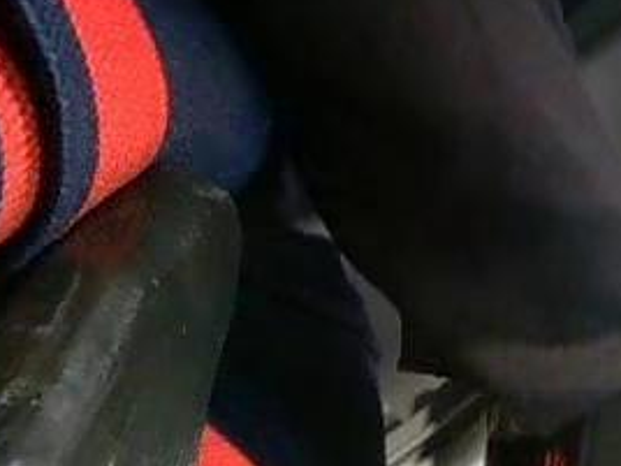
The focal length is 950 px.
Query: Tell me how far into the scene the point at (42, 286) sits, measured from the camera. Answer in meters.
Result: Somewhere near 0.073 meters.
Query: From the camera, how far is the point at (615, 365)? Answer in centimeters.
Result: 14.3 centimeters.
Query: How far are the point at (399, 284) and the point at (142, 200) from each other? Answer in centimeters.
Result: The distance is about 6.9 centimeters.
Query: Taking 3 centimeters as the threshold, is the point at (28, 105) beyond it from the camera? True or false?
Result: True
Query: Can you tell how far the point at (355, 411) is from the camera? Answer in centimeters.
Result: I'd estimate 16.8 centimeters.
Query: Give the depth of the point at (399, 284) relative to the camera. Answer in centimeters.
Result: Roughly 14.7 centimeters.
